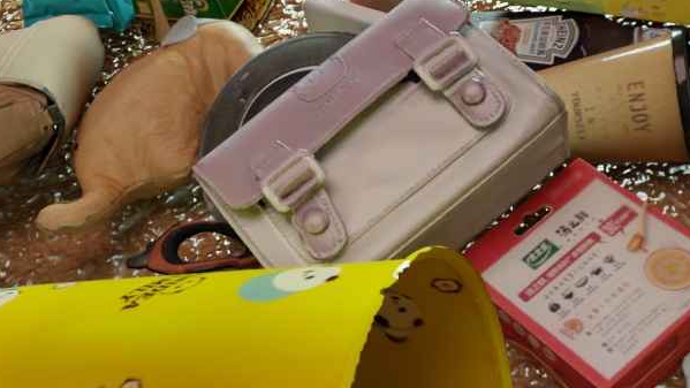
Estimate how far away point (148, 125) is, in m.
0.772
